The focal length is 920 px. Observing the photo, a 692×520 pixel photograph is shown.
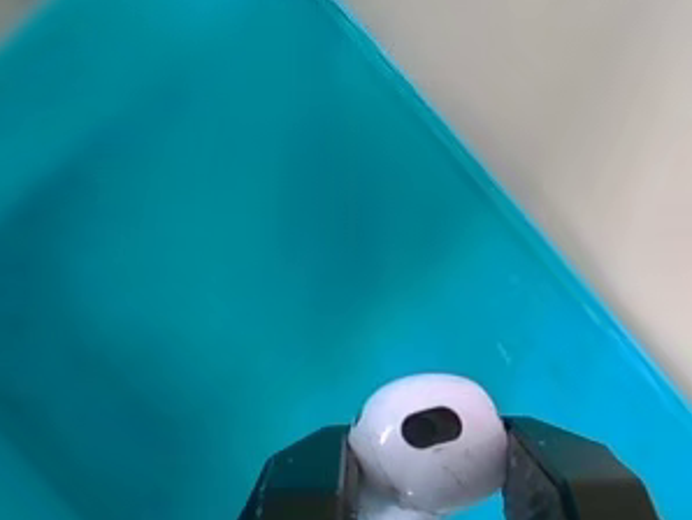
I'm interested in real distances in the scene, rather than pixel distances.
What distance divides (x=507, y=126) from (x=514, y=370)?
0.167 feet

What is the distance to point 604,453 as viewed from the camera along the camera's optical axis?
84mm

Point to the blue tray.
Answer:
[117, 356]

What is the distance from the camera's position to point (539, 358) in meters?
0.184

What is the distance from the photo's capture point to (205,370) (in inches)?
7.14

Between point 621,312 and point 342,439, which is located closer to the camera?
point 342,439

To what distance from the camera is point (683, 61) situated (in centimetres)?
19.8

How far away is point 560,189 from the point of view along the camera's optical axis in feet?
0.632

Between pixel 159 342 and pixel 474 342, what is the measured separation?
6.3cm

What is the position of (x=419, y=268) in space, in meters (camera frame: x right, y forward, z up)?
(0.015, 0.185, -0.002)

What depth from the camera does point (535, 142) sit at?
194 millimetres

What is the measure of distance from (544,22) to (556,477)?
5.52 inches

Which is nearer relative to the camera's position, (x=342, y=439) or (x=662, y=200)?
(x=342, y=439)

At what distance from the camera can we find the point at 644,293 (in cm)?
19.1

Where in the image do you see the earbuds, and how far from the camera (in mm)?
[428,444], 96 mm

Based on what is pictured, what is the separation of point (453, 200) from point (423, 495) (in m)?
0.100

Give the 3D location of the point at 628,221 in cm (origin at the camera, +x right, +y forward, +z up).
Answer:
(5.9, 19.3, 0.8)

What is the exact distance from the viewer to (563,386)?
18.4 centimetres
